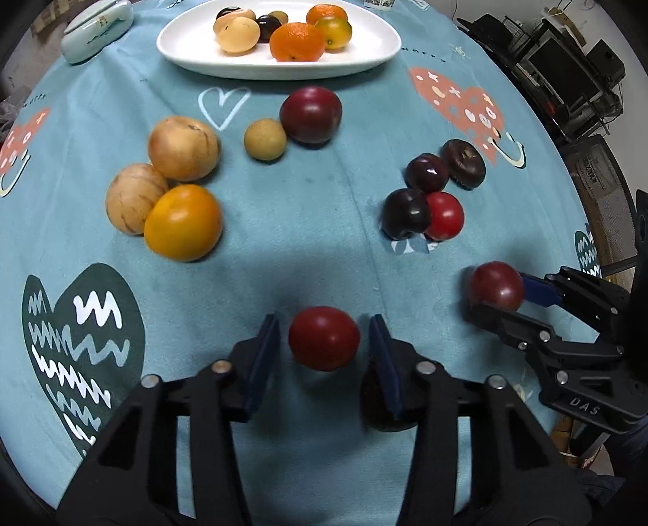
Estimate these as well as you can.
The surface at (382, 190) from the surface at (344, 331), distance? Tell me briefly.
Best guess: 9.7 centimetres.
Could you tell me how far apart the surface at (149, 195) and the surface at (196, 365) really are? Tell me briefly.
approx 9.1 centimetres
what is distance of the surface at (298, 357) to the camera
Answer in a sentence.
I'd estimate 10.8 centimetres.
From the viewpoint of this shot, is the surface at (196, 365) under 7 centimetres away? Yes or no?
no
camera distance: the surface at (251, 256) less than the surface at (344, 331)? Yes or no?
no
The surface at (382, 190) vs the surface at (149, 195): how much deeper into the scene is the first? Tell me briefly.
About 5.4 centimetres.
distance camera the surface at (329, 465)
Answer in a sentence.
It's 10.4 centimetres away.
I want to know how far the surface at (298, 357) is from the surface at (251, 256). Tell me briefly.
Roughly 5.8 centimetres.
